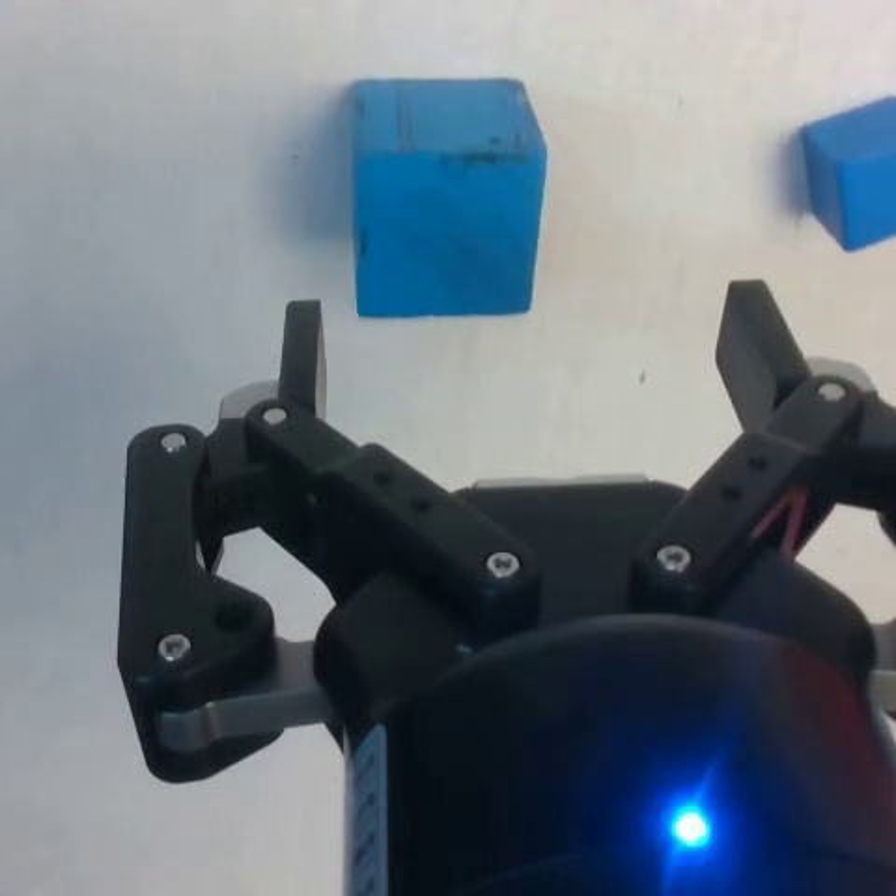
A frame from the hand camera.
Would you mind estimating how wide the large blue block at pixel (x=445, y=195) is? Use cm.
about 5.0 centimetres
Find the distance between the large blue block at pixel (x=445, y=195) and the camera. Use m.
about 0.300 metres
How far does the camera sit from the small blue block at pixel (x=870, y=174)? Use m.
about 0.326 metres
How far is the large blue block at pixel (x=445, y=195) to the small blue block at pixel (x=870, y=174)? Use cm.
about 12.6 centimetres
